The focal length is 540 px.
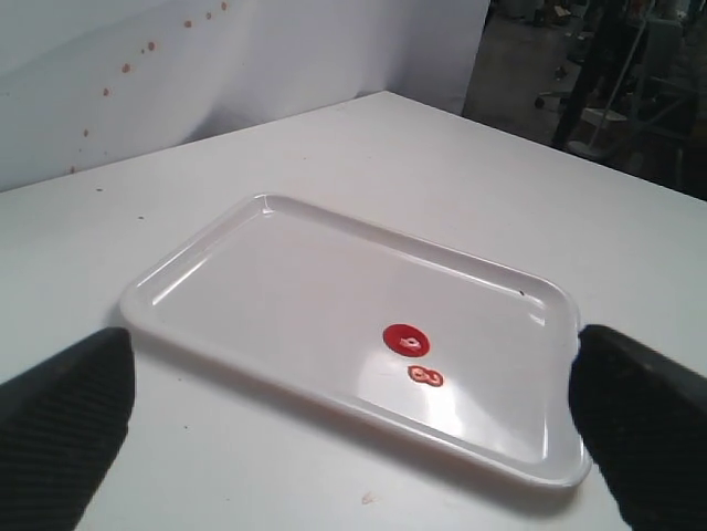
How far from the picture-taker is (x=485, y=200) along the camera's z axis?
570 mm

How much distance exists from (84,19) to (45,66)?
0.148 ft

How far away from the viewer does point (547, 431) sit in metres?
0.308

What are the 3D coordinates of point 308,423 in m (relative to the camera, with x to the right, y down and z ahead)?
(-0.022, 0.093, 0.278)

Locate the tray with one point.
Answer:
[276, 288]

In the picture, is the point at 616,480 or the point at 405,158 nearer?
the point at 616,480

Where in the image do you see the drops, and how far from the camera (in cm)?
(407, 339), 35.6 cm

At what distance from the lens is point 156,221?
42.6 cm

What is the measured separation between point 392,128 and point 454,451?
506mm

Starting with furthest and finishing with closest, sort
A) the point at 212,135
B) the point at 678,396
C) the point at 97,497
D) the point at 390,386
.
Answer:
the point at 212,135 > the point at 390,386 > the point at 97,497 > the point at 678,396

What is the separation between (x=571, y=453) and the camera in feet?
0.963

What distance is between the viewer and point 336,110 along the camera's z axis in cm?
74.0

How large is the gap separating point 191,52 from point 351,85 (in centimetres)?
29.5

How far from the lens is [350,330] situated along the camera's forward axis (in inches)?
13.85

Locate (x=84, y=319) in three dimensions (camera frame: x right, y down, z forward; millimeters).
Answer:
(-154, 45, 317)

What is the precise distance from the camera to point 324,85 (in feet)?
2.350

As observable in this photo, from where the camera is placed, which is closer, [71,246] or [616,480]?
[616,480]

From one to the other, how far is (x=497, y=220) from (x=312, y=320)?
0.257m

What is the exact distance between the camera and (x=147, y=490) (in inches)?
9.09
